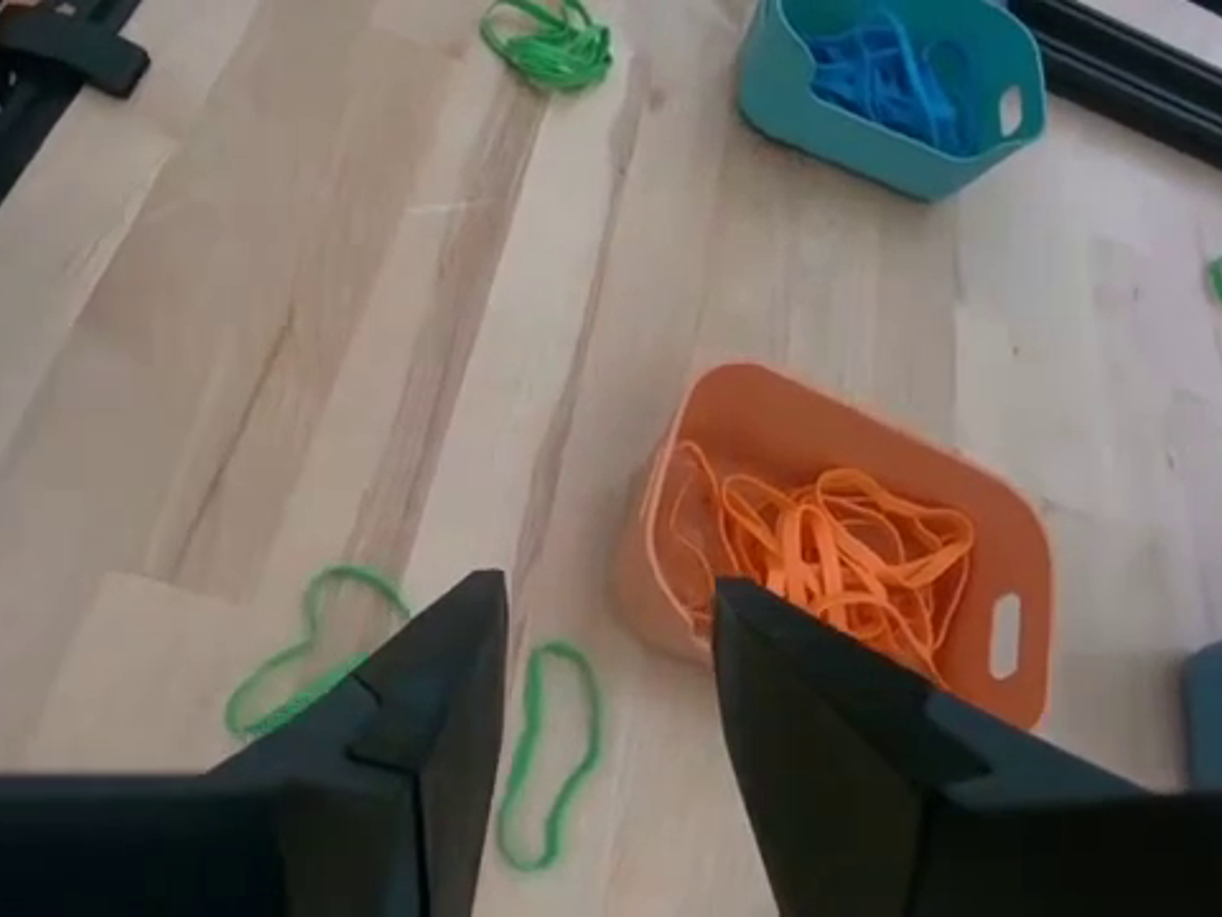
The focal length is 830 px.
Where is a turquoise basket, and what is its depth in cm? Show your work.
Location: (795, 118)
Endpoints: (739, 100), (1045, 100)
Apparent size = 1045 - 739 = 306 px
Physical size ~ 15.5 cm
Depth = focal length * physical size / apparent size = 830 * 15.5 / 306 = 42.0 cm
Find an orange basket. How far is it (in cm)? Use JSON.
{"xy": [772, 431], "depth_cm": 32.0}
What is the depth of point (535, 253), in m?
0.366
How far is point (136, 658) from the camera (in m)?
0.259
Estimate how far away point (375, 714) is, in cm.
6.6
